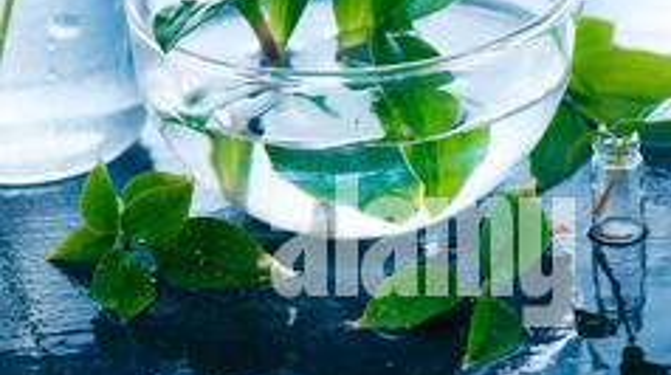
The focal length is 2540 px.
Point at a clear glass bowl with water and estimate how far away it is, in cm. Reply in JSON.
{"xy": [348, 105], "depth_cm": 73.6}
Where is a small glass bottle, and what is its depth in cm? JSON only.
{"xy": [616, 190], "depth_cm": 81.3}
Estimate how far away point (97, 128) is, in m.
0.846
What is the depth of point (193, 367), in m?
0.766
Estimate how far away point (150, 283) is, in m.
0.780
